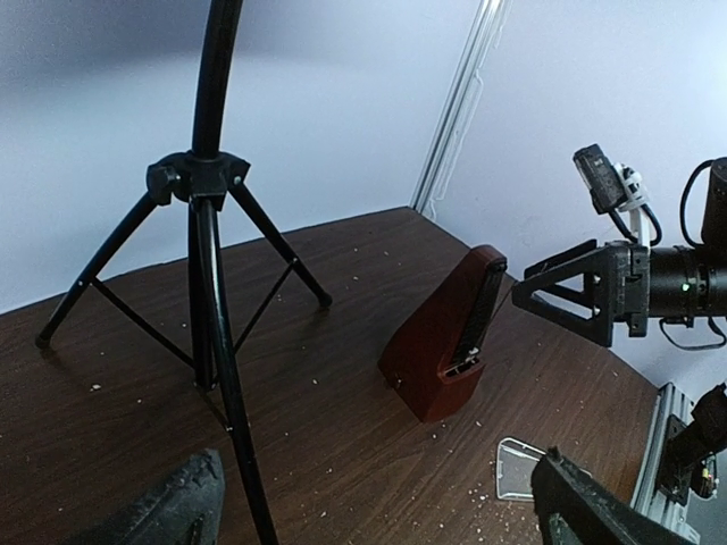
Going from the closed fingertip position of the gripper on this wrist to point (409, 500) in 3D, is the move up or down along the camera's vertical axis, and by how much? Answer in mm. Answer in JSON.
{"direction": "down", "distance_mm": 163}

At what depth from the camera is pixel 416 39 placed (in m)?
0.617

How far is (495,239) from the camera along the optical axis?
0.840 m

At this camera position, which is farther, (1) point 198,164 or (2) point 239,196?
(2) point 239,196

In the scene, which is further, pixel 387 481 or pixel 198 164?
pixel 387 481

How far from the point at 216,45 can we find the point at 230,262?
0.415 metres

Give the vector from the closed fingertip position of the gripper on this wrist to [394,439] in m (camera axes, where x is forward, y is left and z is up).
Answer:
(0.301, -0.021, -0.118)

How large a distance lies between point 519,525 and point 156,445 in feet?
1.250

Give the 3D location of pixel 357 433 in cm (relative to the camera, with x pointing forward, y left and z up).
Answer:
(38.9, 1.8, -16.0)

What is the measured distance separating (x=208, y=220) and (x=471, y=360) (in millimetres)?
317

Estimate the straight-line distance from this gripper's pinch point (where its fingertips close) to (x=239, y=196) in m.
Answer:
0.237

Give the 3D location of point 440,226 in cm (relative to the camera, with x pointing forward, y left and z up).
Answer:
(93.6, -16.4, 14.3)

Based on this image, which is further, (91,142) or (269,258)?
(269,258)

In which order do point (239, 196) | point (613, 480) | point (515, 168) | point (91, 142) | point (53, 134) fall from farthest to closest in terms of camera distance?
point (515, 168), point (613, 480), point (91, 142), point (53, 134), point (239, 196)

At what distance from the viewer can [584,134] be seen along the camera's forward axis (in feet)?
2.073

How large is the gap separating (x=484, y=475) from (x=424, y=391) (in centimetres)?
12.1

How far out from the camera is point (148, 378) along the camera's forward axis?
14.18 inches

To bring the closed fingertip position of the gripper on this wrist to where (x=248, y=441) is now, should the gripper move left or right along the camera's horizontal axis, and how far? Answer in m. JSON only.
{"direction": "left", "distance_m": 0.083}

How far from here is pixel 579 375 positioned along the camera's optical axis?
567 millimetres

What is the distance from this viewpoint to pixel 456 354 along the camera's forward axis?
1.300 feet

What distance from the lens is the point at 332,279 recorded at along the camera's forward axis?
0.595 m

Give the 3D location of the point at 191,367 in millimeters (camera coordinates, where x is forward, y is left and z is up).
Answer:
(357, 188, -86)

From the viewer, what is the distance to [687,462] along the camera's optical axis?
41.4 cm

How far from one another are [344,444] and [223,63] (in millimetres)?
355

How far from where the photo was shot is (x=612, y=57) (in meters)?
0.537

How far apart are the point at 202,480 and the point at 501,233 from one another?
83.1 centimetres

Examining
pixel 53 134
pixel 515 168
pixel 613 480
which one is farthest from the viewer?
pixel 515 168
